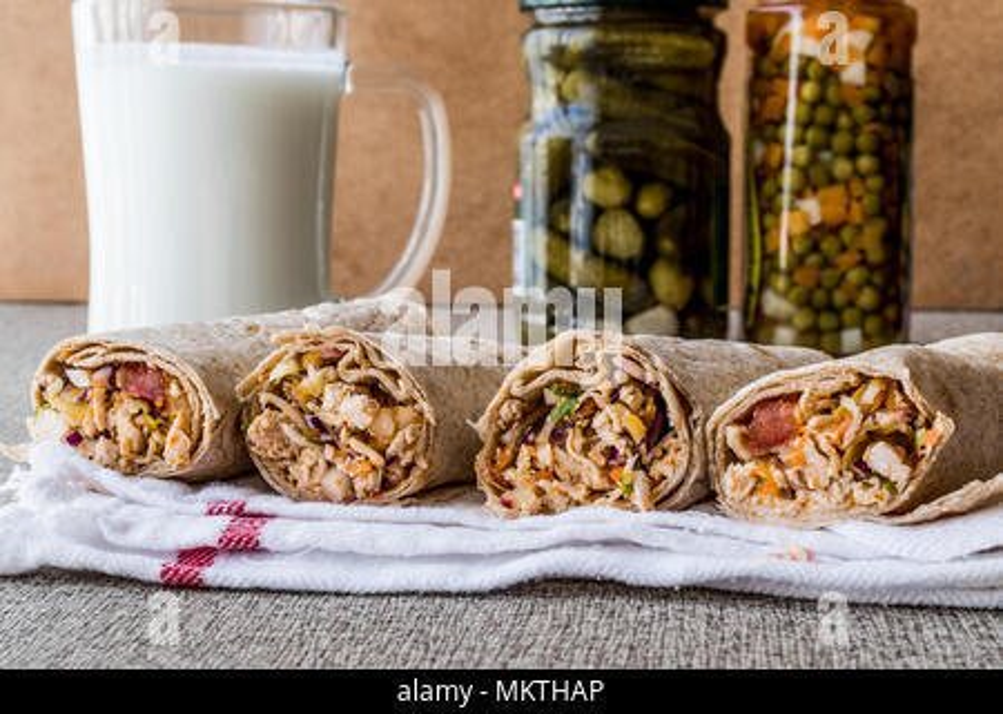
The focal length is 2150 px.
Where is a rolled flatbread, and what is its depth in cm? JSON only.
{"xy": [177, 389], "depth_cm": 52.2}
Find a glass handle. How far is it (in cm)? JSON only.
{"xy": [431, 172], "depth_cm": 71.7}
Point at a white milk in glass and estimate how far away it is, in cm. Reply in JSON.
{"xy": [206, 179], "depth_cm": 64.9}
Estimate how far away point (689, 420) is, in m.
0.501
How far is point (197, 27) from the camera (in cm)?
63.5
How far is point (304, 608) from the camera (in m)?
0.466
